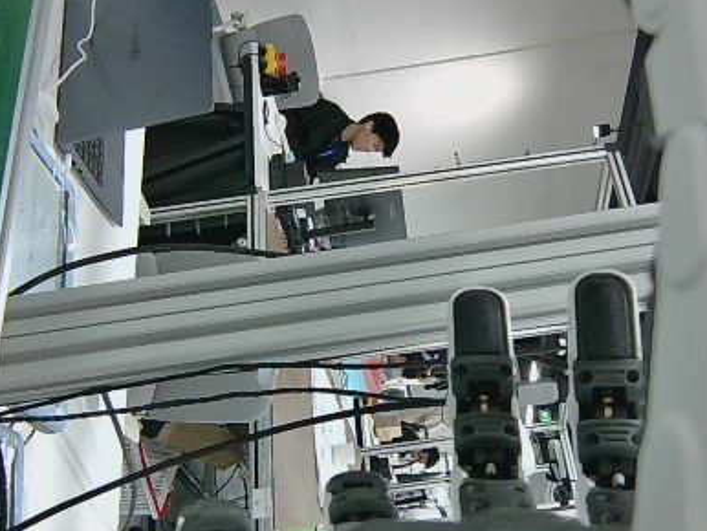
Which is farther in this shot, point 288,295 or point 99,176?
point 99,176

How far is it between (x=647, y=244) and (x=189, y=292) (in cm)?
28.6

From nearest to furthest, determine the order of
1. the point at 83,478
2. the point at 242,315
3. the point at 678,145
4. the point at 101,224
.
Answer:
the point at 678,145
the point at 242,315
the point at 83,478
the point at 101,224

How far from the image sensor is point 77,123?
120.9cm

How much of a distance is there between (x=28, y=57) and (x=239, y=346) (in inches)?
7.73

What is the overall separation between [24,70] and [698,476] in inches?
17.51

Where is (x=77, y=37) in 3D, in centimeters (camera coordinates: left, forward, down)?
(40.3, 128.6, -33.4)

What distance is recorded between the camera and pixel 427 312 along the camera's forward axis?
0.513 metres

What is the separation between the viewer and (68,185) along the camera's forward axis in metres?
0.984

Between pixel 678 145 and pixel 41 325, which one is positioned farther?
pixel 41 325

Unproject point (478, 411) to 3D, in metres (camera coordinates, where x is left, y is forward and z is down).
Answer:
(-0.039, 0.260, 0.045)

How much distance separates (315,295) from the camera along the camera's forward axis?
0.520 metres

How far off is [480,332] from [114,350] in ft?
1.051

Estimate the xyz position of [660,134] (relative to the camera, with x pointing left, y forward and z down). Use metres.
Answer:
(-0.036, 0.099, -0.016)

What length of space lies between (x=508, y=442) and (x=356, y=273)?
278mm

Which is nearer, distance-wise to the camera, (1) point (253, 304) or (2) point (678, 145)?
(2) point (678, 145)

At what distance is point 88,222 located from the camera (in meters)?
1.238

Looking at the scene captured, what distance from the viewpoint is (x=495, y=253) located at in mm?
522

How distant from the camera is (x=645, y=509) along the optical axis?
0.089 meters

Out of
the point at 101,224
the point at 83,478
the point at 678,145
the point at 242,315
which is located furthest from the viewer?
the point at 101,224

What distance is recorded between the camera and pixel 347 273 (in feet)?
1.723

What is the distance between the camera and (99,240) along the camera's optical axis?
4.179 ft

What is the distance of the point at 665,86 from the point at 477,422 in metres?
0.173
